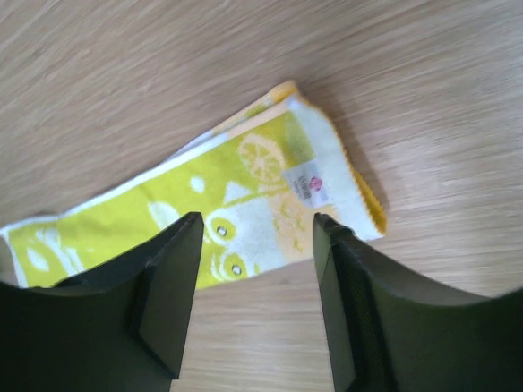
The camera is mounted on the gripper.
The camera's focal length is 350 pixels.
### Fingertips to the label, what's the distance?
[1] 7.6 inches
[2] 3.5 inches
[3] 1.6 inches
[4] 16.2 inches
[2] 3.5 inches

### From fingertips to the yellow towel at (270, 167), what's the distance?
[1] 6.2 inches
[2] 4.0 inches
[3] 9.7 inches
[2] 4.0 inches

